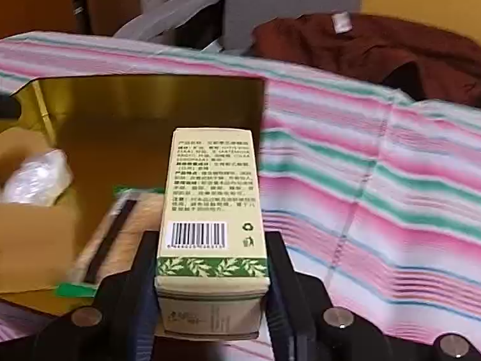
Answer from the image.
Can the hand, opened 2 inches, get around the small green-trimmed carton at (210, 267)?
yes
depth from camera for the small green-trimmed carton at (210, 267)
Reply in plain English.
It's about 3.9 inches away.
